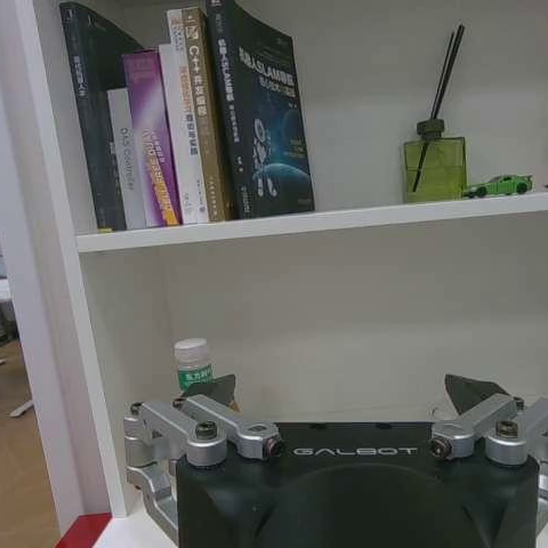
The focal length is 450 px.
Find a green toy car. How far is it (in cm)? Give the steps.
Pixel: (499, 184)
Endpoints: (466, 188), (533, 183)
Size in the image = √((533 − 466)² + (188 − 183)²) = 67 px
Actual size ≈ 7.3 cm
Distance = focal length × actual size ÷ size in the image = 450 × 7.3 ÷ 67 = 49.0 cm
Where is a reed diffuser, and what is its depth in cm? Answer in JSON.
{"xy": [433, 166], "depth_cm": 66.3}
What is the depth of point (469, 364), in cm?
75.2
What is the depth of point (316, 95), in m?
0.678
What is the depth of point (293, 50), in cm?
66.5
